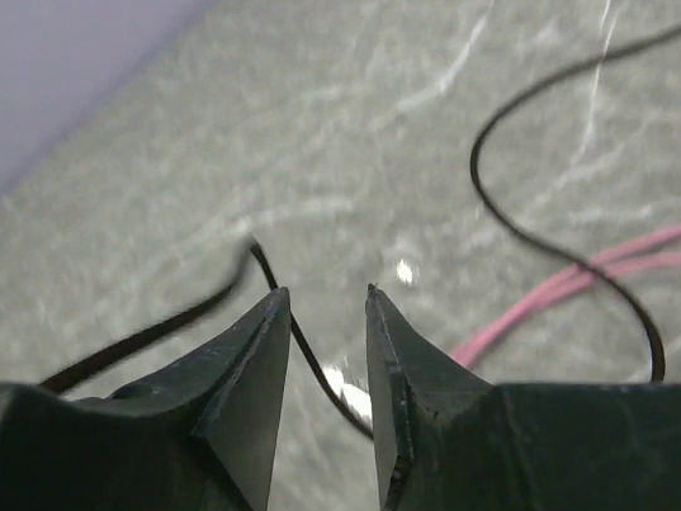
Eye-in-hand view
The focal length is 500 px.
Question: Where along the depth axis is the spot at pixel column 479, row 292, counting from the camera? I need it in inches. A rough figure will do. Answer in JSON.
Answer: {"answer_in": 11}

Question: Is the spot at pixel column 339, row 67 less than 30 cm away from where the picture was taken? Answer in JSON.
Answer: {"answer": false}

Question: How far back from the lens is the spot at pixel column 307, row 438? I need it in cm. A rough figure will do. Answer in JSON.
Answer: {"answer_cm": 26}

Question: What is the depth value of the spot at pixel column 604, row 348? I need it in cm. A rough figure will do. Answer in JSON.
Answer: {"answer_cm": 23}

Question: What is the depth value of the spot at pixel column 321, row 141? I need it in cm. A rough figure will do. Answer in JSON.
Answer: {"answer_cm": 42}

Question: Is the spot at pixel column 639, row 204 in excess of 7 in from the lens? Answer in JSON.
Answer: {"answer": true}

